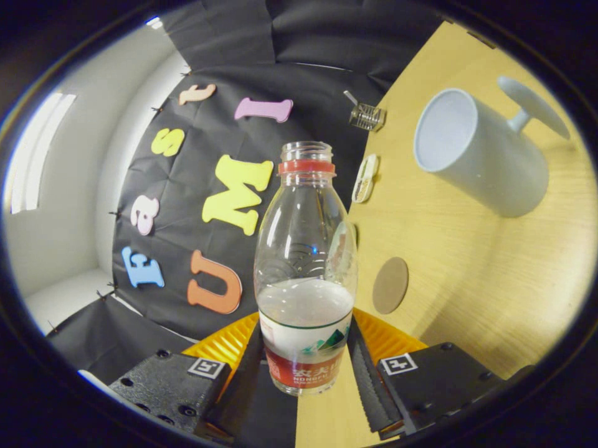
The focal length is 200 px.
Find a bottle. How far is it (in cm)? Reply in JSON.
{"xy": [306, 252], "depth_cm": 9.4}
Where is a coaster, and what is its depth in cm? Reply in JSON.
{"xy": [392, 277], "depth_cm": 32.3}
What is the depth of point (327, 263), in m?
0.10
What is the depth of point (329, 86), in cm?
77.3
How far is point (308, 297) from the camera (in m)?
0.09
